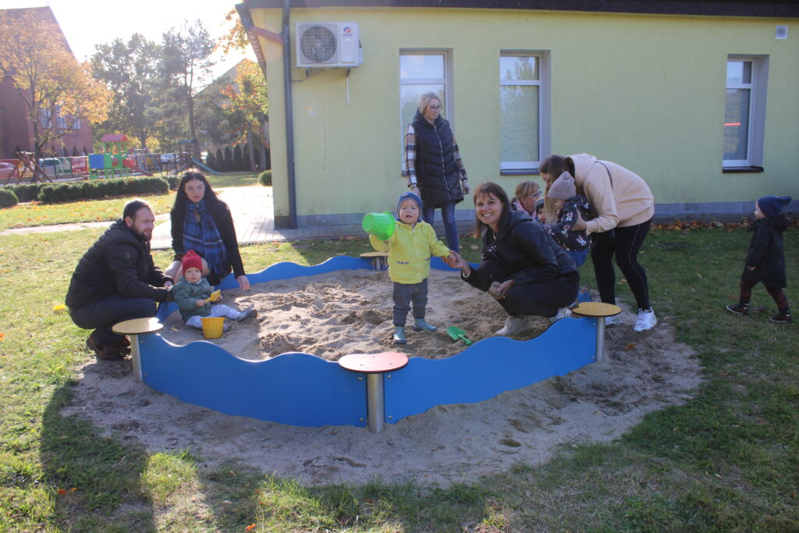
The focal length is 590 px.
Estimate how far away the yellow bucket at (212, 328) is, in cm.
454.3
